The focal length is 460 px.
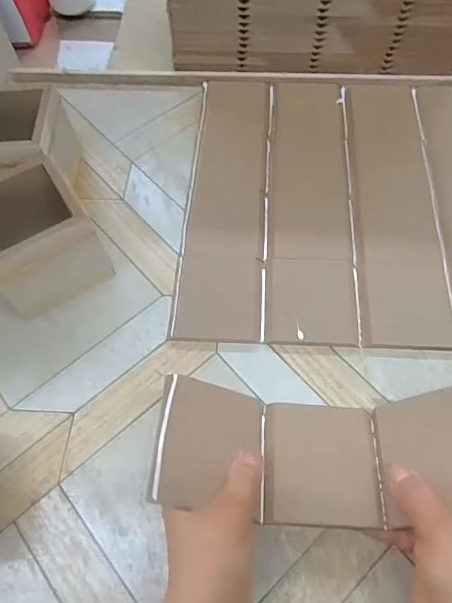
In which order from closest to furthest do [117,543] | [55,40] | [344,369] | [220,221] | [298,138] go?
[117,543] → [344,369] → [220,221] → [298,138] → [55,40]

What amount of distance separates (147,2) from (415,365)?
0.614 meters

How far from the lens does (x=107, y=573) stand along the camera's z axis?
33.5 centimetres

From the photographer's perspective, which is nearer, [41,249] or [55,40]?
[41,249]

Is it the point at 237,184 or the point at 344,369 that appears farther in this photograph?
the point at 237,184

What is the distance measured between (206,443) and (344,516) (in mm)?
110

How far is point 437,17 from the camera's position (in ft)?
1.600

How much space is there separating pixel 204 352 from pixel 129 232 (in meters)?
0.157

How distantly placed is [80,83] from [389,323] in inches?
18.82

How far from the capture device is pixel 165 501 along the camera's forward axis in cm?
28.9

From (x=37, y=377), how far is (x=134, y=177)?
0.237m

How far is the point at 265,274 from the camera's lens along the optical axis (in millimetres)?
445

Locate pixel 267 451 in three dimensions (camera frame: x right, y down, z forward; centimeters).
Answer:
(3.2, 11.2, 34.4)

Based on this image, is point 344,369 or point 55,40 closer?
point 344,369

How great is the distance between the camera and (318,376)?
1.298 feet

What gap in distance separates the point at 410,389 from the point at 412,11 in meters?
0.401

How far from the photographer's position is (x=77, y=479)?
369 mm

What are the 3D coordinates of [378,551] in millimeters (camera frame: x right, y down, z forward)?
(110, 180, 330)

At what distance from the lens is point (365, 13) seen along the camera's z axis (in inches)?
19.35

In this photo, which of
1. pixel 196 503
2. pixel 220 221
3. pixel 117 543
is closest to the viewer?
pixel 196 503

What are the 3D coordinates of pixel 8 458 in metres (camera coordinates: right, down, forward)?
(-0.171, 0.124, 0.376)

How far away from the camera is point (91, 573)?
1.104ft

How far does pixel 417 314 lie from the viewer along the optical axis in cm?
41.3
